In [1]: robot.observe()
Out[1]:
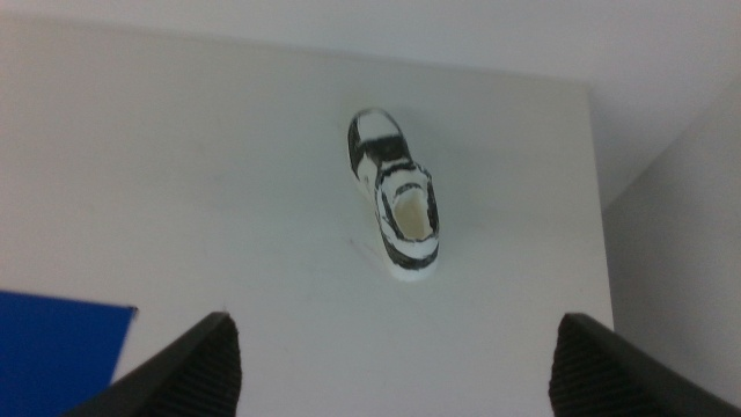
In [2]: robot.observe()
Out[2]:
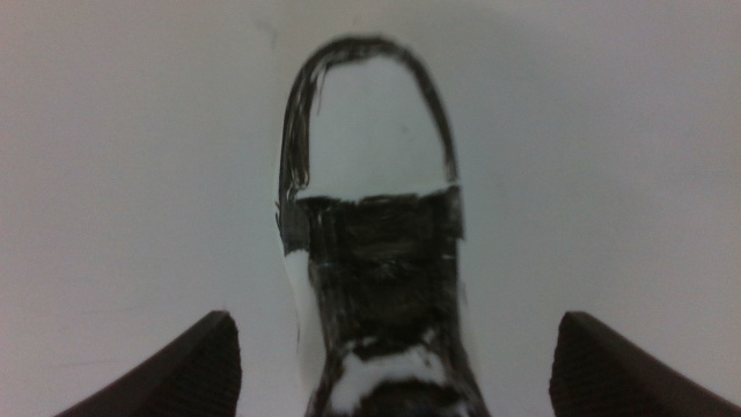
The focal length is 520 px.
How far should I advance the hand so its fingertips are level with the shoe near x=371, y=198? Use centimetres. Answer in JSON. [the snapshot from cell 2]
{"result_cm": 2.1}

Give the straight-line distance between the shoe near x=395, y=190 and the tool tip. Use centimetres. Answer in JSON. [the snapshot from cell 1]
{"result_cm": 29.6}

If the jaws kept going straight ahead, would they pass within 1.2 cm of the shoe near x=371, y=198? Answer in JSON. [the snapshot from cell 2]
{"result": false}

